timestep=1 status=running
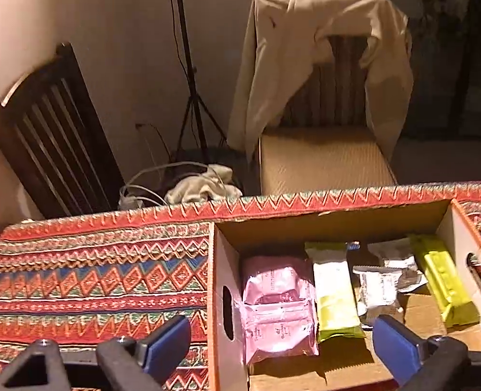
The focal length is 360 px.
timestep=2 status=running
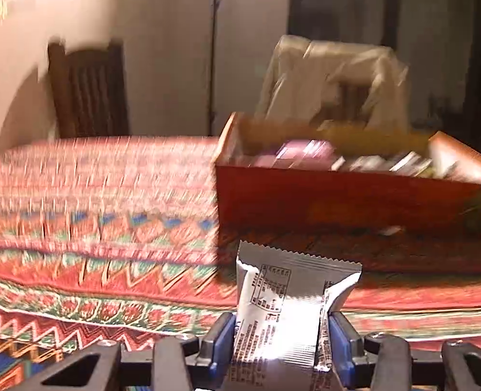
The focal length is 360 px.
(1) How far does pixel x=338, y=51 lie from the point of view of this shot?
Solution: 1.191m.
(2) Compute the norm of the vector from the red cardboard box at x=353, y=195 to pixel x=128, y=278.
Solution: Around 0.213m.
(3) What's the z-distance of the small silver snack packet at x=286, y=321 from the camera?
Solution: About 0.137m.
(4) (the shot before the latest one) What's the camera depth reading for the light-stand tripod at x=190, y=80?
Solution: It's 1.555m away.
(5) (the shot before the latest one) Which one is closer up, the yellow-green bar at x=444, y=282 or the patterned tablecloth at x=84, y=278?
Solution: That would be the yellow-green bar.
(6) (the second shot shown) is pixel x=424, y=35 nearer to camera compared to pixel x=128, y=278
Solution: Nope.
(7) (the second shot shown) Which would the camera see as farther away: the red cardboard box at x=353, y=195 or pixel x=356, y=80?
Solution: My answer is pixel x=356, y=80.
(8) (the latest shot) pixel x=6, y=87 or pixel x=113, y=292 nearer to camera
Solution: Pretty sure it's pixel x=113, y=292.
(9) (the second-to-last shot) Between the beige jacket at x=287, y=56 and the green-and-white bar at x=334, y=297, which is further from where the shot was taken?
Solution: The beige jacket is deeper.
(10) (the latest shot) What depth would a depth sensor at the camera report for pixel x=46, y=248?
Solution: 0.304m, roughly.
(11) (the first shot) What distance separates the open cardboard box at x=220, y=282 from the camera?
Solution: 0.384m from the camera.
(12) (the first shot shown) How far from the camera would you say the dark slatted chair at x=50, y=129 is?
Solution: I'd estimate 0.781m.
